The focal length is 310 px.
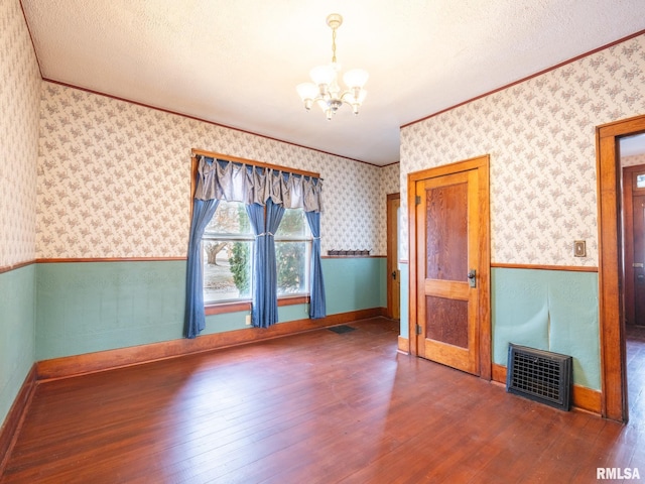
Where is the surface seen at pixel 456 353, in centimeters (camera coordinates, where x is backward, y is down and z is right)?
(-335, 119, 143)

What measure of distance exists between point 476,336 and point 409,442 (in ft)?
5.05

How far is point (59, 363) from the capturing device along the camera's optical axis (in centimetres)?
304

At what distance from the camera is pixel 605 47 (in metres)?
2.45

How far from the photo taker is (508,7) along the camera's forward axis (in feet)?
6.77

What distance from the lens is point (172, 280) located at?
3709mm

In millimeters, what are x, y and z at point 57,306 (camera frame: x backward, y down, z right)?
(-3053, 624, -2579)

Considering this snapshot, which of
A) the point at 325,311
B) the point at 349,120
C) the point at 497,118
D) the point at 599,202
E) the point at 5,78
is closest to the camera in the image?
the point at 5,78

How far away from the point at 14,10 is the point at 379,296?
554cm

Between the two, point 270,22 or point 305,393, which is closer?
point 270,22

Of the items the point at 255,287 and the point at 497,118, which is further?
the point at 255,287

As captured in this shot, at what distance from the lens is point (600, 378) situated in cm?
246

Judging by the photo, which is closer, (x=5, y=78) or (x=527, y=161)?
(x=5, y=78)

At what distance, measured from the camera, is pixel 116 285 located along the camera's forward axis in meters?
3.36

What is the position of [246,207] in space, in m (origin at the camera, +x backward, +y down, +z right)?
(-4.28, -0.48, -1.04)

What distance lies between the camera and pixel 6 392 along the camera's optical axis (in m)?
2.00

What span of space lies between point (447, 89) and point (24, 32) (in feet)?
11.4

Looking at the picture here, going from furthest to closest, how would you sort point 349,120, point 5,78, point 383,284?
point 383,284 → point 349,120 → point 5,78

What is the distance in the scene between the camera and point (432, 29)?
2.27m

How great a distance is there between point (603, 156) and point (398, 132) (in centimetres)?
231

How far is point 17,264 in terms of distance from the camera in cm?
223

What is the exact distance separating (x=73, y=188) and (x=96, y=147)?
1.57 ft

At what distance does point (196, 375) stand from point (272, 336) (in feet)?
4.78
